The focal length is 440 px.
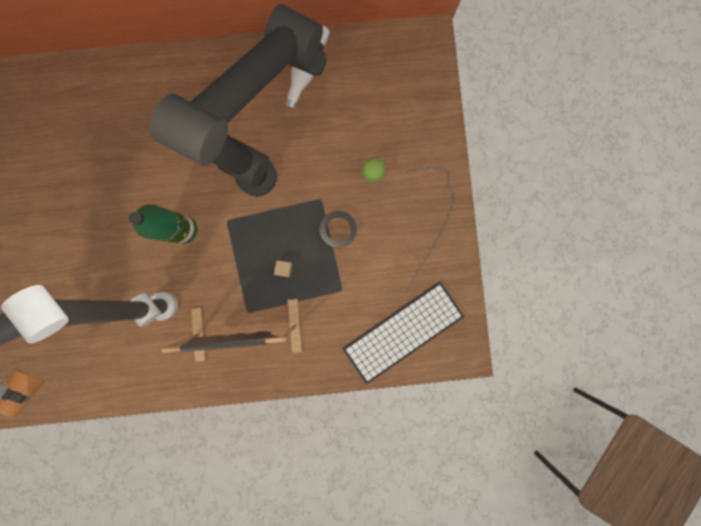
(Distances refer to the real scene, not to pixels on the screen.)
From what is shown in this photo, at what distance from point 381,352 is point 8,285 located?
1142 mm

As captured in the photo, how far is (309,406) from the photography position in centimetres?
227.7

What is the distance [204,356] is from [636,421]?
1.73 m

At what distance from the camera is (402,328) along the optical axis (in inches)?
52.30

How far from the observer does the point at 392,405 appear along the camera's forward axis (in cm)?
228.3

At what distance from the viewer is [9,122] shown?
52.65 inches

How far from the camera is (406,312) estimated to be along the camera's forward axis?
1329 millimetres

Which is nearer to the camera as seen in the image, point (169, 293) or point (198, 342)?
point (198, 342)

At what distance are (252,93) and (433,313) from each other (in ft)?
2.63

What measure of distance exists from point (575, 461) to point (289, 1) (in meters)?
2.44

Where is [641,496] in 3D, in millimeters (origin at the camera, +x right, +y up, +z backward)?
(1187, -952, -1832)

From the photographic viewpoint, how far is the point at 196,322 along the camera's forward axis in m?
1.32

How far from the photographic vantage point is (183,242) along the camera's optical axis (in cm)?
130.9

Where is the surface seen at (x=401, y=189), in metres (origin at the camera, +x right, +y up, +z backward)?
(0.157, 0.224, -1.350)

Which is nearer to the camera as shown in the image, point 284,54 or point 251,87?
point 251,87

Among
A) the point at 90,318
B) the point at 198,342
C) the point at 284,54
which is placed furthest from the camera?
the point at 198,342

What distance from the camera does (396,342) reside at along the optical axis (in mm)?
1328
